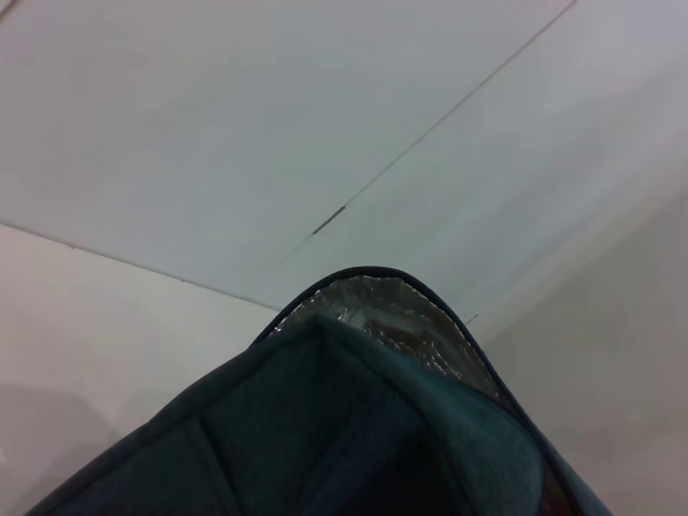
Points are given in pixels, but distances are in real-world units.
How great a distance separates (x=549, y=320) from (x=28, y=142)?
145.3 cm

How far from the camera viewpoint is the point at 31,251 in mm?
425

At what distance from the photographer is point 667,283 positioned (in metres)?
1.559

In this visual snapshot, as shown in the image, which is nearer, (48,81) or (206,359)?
(48,81)

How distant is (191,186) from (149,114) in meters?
0.087

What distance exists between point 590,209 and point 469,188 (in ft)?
1.639

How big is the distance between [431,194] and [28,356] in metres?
0.491

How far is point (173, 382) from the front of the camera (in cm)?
45.9

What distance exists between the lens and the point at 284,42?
0.425m

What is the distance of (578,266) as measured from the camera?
1548 mm

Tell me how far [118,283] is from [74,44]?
0.199 metres

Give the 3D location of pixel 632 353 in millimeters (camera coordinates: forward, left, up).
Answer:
(1563, -698, -218)

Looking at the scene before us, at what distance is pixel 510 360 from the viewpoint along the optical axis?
5.392 feet

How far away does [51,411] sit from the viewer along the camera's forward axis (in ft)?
1.107

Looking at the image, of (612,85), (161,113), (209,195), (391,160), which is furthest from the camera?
(612,85)

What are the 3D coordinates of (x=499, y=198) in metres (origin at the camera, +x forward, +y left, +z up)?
(0.880, -0.217, 0.085)

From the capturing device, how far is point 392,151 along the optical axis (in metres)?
0.615

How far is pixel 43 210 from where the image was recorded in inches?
16.67

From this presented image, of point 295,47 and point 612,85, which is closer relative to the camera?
point 295,47

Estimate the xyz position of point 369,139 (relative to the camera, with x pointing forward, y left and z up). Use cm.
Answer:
(57.6, -2.8, 10.8)

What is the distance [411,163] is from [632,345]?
1142mm

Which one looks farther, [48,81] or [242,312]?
[242,312]

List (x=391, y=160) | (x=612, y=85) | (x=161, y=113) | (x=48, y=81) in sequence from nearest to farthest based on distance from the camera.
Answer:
1. (x=48, y=81)
2. (x=161, y=113)
3. (x=391, y=160)
4. (x=612, y=85)
